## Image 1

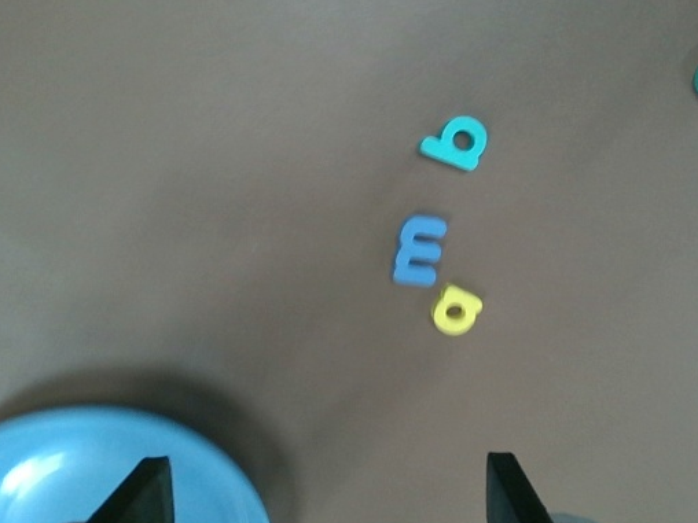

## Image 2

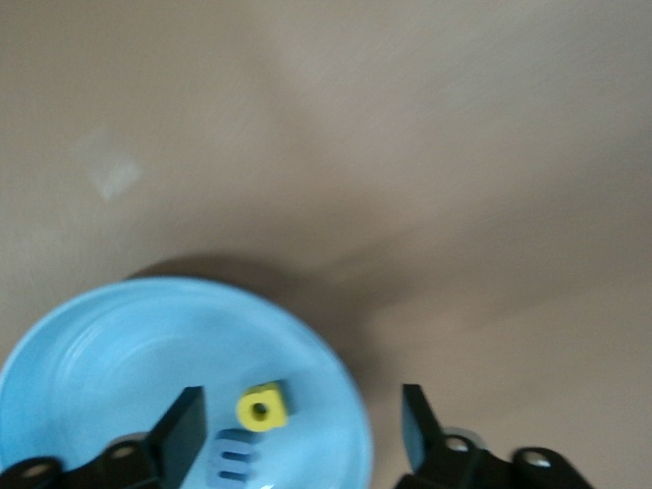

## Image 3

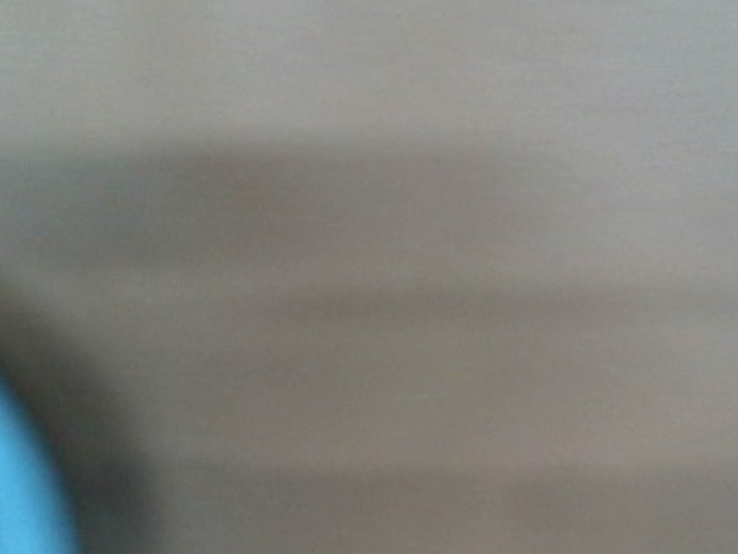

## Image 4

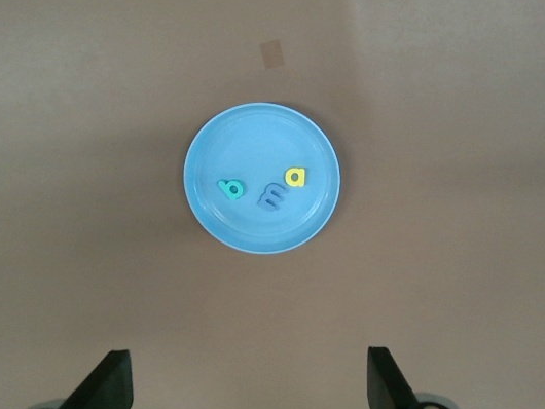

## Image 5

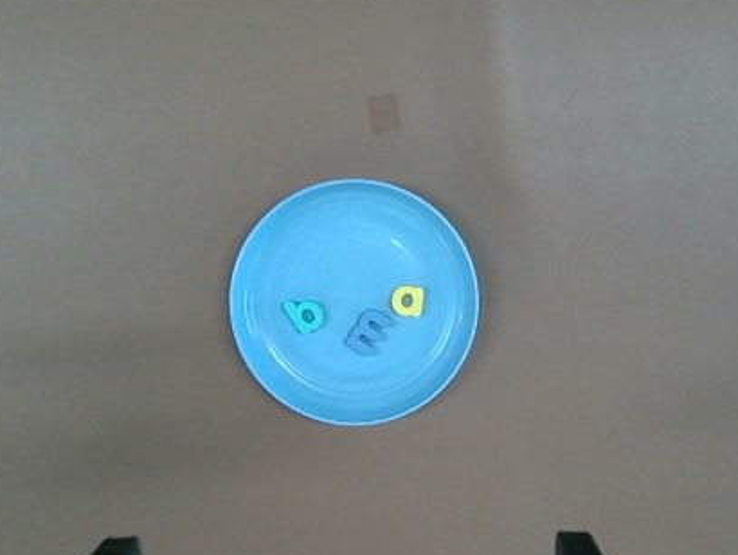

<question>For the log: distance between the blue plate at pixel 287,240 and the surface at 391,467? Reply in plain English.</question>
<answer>It's about 8.3 inches.</answer>
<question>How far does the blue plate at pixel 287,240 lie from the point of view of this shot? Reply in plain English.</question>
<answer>It's roughly 22.3 inches from the lens.</answer>
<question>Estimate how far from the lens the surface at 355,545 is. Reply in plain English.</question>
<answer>I'd say 23.6 inches.</answer>
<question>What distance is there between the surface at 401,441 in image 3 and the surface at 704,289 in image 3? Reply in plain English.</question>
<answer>My estimate is 3.5 inches.</answer>
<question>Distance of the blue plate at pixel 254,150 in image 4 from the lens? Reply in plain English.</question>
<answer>It's about 20.2 inches away.</answer>
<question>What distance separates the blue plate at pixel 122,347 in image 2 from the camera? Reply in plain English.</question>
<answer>Around 8.4 inches.</answer>
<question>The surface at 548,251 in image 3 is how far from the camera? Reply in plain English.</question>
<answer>The depth is 8.3 inches.</answer>
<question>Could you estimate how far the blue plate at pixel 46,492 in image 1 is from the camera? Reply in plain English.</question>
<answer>About 12.0 inches from the camera.</answer>
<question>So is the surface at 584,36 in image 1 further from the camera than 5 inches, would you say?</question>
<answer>yes</answer>
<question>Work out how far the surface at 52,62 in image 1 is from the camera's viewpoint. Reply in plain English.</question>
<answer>Its depth is about 9.7 inches.</answer>
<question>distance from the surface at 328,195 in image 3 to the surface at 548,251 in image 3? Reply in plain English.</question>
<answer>Close to 2.3 inches.</answer>
